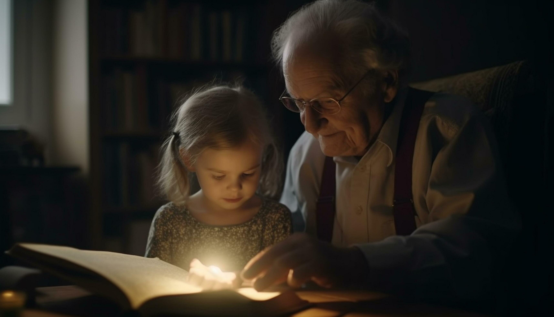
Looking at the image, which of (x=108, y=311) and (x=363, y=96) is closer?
(x=108, y=311)

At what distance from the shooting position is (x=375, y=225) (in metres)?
1.19

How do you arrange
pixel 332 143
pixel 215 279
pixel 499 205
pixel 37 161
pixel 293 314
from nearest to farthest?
pixel 293 314
pixel 215 279
pixel 499 205
pixel 332 143
pixel 37 161

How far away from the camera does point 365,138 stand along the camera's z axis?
3.90ft

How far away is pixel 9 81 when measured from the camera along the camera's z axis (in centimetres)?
282

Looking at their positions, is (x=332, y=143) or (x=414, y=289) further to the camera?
(x=332, y=143)

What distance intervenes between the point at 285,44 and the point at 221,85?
0.31 metres

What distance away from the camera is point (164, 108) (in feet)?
8.55

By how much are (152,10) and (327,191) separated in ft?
5.54

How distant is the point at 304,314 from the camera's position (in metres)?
0.71

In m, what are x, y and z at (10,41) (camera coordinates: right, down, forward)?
(-1.49, -0.66, 2.80)

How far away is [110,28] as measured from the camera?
2.47 metres

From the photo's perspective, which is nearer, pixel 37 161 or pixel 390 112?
pixel 390 112

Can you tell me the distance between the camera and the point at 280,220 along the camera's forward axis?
127 cm

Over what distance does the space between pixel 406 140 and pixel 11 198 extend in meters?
2.14

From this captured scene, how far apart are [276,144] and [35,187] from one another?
5.55 ft

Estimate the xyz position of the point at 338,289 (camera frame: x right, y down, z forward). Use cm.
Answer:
(11, 24, 90)

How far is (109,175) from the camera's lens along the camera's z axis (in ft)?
8.26

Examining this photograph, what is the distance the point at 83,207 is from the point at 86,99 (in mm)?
558

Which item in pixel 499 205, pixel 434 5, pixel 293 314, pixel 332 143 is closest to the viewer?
pixel 293 314

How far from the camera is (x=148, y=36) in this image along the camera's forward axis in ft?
8.36

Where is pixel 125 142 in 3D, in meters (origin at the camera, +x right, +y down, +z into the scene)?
(-0.77, -0.08, 2.54)

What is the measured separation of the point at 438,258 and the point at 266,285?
1.07 ft
